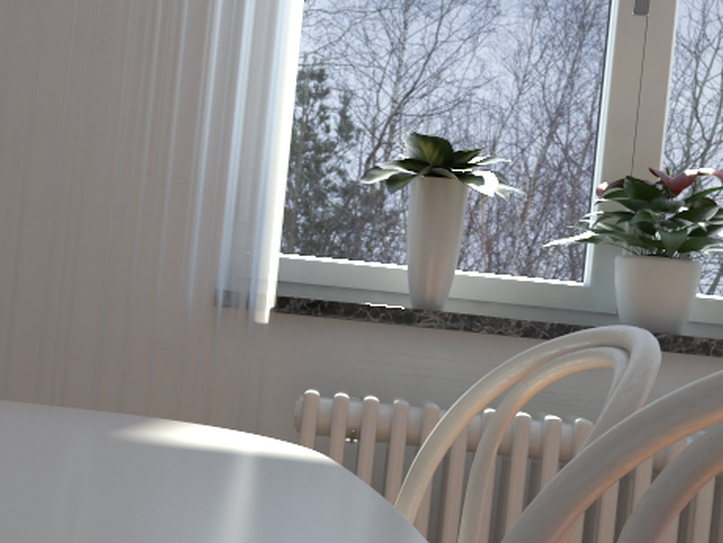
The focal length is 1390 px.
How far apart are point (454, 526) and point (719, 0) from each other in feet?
3.93

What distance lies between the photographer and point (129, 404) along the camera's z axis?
7.97ft

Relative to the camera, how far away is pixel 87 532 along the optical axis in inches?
29.0

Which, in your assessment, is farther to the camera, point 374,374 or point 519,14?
point 519,14

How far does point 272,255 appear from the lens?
244 cm

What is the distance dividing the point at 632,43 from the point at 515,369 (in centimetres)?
159

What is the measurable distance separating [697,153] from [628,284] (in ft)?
1.24

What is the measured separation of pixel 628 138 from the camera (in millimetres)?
2758

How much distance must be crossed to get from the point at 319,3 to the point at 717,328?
39.3 inches

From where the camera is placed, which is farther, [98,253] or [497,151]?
[497,151]

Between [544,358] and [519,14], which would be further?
[519,14]

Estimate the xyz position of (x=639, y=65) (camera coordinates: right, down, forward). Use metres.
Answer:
(0.53, -0.39, 2.76)

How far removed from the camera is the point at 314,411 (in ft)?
7.53

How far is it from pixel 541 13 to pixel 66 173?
3.29ft

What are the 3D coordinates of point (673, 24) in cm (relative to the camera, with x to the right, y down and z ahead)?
(59, -47, 277)

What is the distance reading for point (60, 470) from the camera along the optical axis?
0.99m

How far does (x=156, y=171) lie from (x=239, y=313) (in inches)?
11.5

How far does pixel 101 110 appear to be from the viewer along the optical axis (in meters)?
2.45

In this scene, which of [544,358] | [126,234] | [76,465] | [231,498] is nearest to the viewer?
[231,498]

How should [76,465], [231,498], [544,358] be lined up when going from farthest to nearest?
[544,358]
[76,465]
[231,498]

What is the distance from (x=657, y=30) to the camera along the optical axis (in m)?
2.77

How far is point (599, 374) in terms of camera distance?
2525 mm

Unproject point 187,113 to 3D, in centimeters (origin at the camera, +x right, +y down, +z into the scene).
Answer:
(-31, -28, 245)
